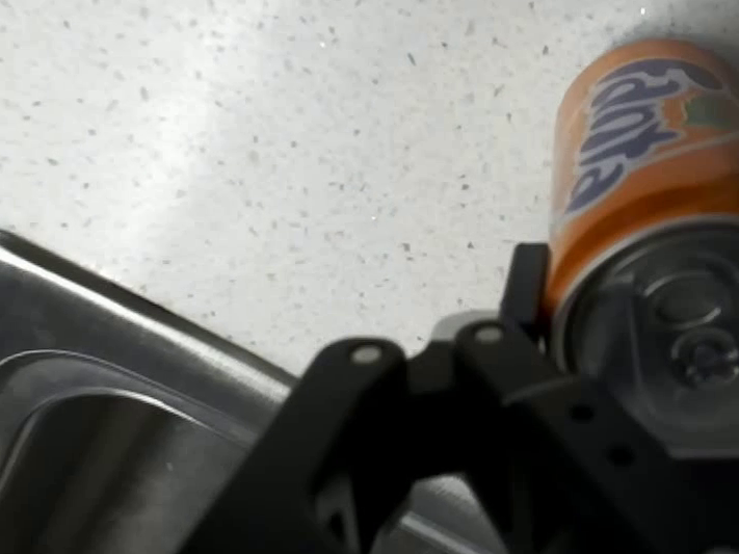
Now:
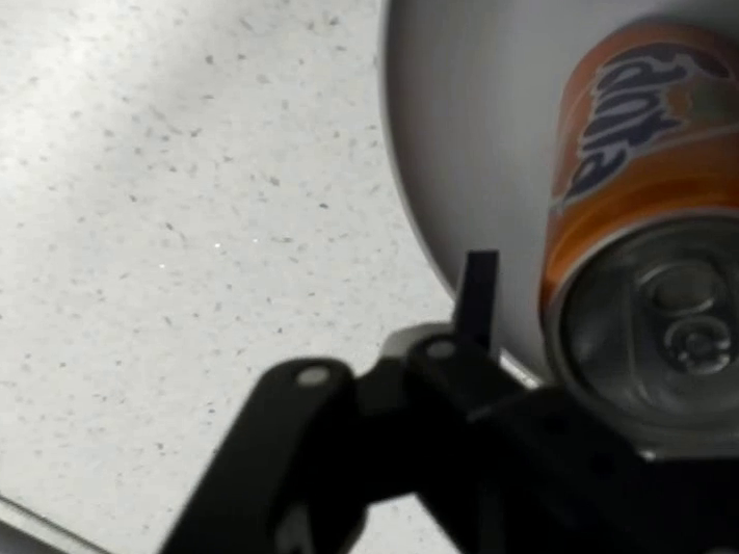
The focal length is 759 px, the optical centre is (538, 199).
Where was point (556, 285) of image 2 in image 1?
moved
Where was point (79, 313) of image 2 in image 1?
[310, 65]
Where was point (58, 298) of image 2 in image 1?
[286, 48]
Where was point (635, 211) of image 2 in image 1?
moved
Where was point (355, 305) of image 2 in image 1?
out of view
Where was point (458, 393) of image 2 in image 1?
on the gripper
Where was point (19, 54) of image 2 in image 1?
out of view
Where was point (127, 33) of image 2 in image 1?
out of view
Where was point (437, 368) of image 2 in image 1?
on the gripper
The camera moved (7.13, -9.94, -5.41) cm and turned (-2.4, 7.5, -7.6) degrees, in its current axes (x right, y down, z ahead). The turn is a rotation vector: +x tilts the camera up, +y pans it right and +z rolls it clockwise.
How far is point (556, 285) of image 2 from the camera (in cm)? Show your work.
Same point in image 1: it moved, so can't triangulate
Depth ~ 13.8 cm
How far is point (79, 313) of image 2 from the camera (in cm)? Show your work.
Same point in image 1: (310, 65)
Lens distortion: small
With the camera's turn undone = (310, 65) rotated by (2.4, -7.5, 7.6) degrees = (218, -13)
Shift in y = -13 - 313 = -326 px
Pixels from centre = -13 - 199 = -212 px
Depth = (focal length * move down - pixels from centre * move ahead) / shift = (759 * (-9.94) - (-212) * (-5.41)) / (-326) = (-7544.46 - 1146.92) / (-326) = -8691.38 / (-326) = 26.7 cm
